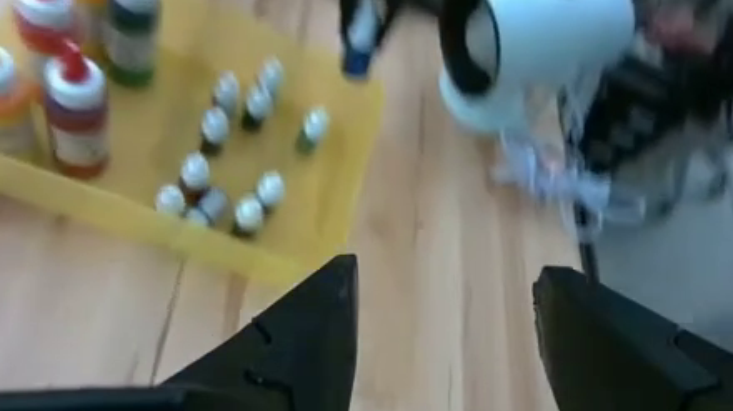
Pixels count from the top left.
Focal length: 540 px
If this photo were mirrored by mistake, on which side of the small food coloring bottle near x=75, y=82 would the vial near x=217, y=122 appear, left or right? Left
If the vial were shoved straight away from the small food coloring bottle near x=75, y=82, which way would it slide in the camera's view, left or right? Right
